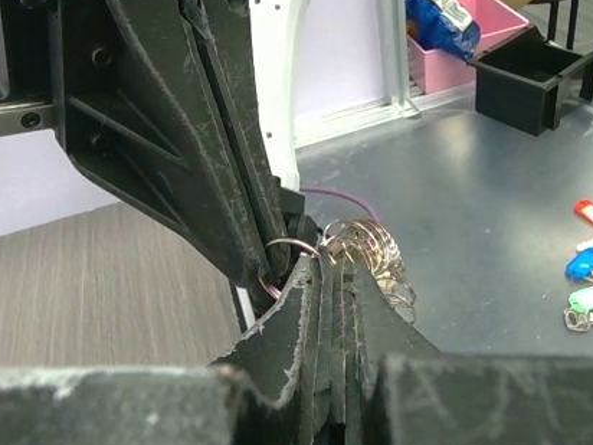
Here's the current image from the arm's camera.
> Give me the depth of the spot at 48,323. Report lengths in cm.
It's 60.7 cm away.
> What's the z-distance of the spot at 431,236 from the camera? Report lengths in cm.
Maybe 59.5 cm.
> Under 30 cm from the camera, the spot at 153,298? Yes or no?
No.
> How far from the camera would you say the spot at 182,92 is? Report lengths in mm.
154 mm from the camera.
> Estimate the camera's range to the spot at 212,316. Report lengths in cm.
About 57.3 cm from the camera.
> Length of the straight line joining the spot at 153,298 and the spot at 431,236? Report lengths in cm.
Estimated: 29.9 cm.
